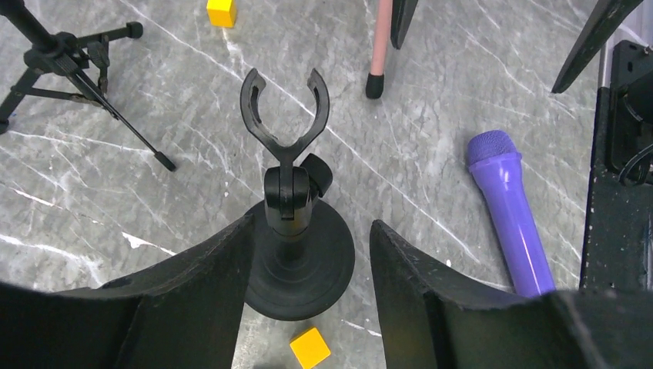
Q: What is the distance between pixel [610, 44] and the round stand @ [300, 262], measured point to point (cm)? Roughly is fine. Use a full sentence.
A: As the crow flies, pixel [610, 44] to the round stand @ [300, 262] is 50 cm.
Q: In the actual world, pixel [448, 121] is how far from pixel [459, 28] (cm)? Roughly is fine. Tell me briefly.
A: Straight-line distance, pixel [448, 121] to pixel [459, 28]: 14 cm.
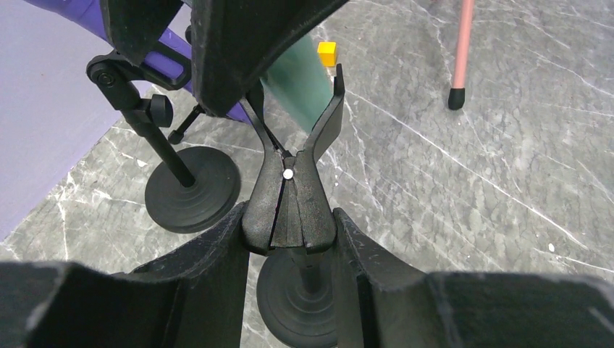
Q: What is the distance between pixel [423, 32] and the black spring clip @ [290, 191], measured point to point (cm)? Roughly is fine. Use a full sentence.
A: As the crow flies, pixel [423, 32] to the black spring clip @ [290, 191] is 49 cm.
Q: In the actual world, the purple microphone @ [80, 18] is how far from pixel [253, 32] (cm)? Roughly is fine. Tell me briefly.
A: Straight-line distance, the purple microphone @ [80, 18] to pixel [253, 32]: 17 cm.
